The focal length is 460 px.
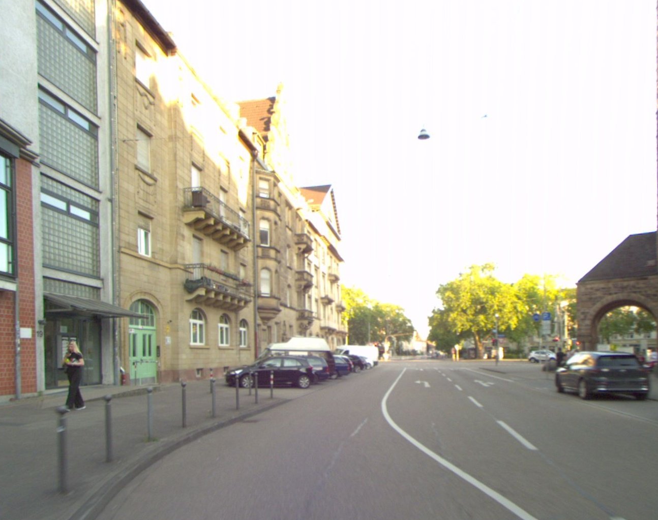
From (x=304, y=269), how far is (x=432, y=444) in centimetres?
4037

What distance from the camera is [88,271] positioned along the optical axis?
57.3ft

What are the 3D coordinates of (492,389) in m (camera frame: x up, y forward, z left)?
(-5.38, 18.44, -6.85)

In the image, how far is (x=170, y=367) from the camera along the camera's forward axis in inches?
829

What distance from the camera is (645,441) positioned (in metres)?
7.15

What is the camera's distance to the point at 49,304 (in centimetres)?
1474

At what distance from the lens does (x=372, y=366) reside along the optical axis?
47817 millimetres

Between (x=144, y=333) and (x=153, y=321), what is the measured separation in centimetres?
100

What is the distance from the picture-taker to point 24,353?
44.6ft

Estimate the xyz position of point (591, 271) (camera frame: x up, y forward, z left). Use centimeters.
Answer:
(-102, 3643, -2081)

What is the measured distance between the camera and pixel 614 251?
37.1 metres

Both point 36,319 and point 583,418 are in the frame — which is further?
point 36,319

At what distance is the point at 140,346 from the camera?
19.5 meters

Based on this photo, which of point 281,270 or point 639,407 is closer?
point 639,407

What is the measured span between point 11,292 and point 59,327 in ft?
16.9

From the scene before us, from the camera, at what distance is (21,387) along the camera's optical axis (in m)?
13.3

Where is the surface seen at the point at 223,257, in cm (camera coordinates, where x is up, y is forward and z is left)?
(-6, 2771, 605)

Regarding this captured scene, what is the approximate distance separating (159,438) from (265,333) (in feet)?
86.6

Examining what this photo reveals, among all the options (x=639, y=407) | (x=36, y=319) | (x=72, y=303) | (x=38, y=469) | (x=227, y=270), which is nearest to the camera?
(x=38, y=469)

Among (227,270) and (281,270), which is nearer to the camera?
(227,270)

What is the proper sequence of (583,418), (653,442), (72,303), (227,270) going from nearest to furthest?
(653,442) → (583,418) → (72,303) → (227,270)

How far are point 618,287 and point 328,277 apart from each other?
3387 centimetres

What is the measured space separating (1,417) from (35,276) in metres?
5.07
